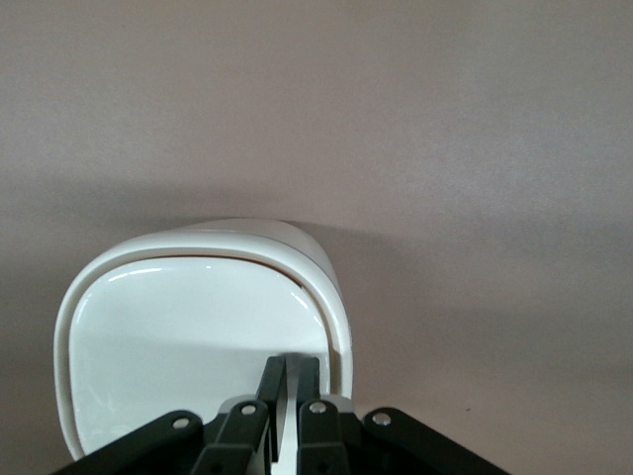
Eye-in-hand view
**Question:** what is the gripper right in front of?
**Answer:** a white rounded object

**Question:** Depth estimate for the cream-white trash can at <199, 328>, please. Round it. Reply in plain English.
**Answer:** Approximately 6 in.

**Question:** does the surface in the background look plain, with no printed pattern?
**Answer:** yes, it's plain

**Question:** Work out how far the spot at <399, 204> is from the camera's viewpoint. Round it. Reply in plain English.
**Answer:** Approximately 11 in.

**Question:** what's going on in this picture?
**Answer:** a black two-fingered gripper is reaching in front of a glossy white rounded object against a plain beige-grey surface.

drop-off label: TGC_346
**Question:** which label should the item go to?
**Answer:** TGC_346

